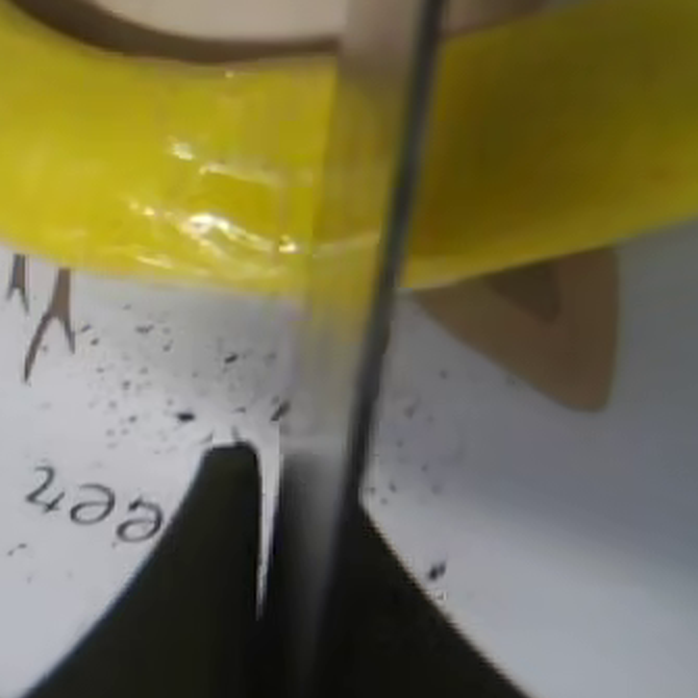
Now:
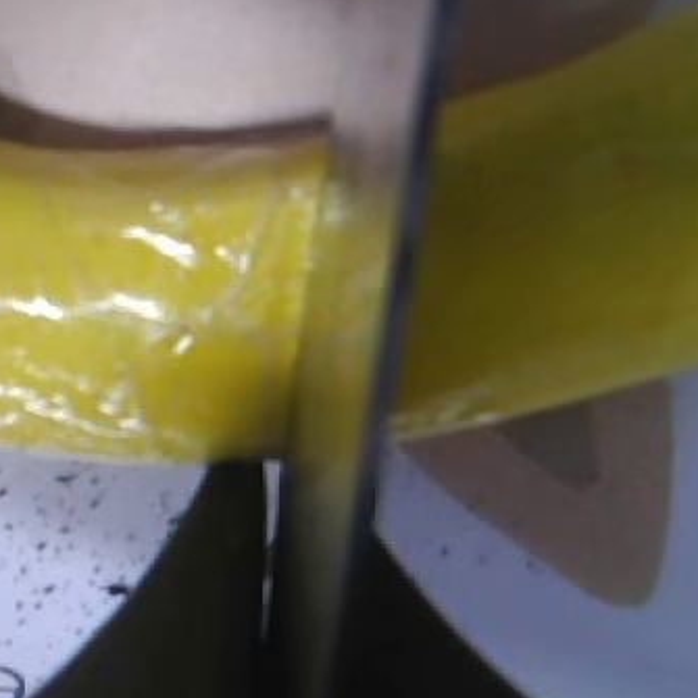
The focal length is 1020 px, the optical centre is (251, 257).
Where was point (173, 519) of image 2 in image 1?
[228, 358]
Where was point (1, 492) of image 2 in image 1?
[93, 342]
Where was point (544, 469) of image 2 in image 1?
[519, 307]
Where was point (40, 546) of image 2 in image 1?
[125, 385]
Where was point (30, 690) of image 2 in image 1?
[118, 502]
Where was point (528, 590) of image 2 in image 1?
[509, 406]
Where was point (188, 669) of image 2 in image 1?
on the gripper
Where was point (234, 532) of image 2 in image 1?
on the gripper
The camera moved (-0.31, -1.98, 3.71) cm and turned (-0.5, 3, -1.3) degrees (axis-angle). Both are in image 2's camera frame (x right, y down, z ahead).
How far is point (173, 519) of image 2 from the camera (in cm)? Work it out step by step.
Match in image 1: (228, 358)
Lens distortion: small
Without the rotation = (228, 358) rotated by (0.5, -3, 1.3) degrees = (172, 348)
Disparity in y = 348 - 519 = -171 px
Pixels from centre = 348 - 257 = 91 px
Depth = (focal length * move down - pixels from centre * move ahead) / disparity = (1020 * (-1.98) - 91 * 3.71) / (-171) = (-2019.6 - 337.61) / (-171) = -2357.21 / (-171) = 13.8 cm
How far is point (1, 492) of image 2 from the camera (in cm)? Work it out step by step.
Match in image 1: (93, 342)
Lens distortion: small
Without the rotation = (93, 342) rotated by (0.5, -3, 1.3) degrees = (36, 330)
Disparity in y = 330 - 492 = -162 px
Pixels from centre = 330 - 257 = 73 px
Depth = (focal length * move down - pixels from centre * move ahead) / disparity = (1020 * (-1.98) - 73 * 3.71) / (-162) = (-2019.6 - 270.83) / (-162) = -2290.43 / (-162) = 14.1 cm
